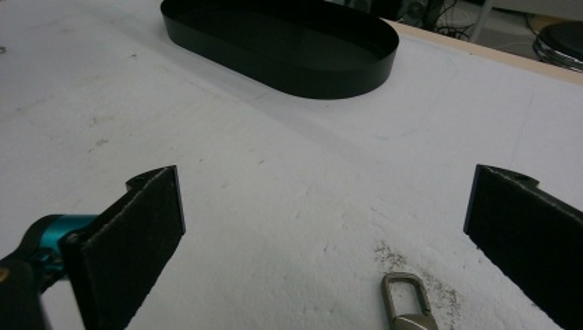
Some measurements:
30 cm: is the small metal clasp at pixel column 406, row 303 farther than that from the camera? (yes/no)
no
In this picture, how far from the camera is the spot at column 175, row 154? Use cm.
22.2 cm
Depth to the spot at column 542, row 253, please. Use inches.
2.6 in
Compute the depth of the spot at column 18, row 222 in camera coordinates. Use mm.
181 mm
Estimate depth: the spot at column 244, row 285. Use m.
0.156 m
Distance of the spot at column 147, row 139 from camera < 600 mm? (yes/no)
yes
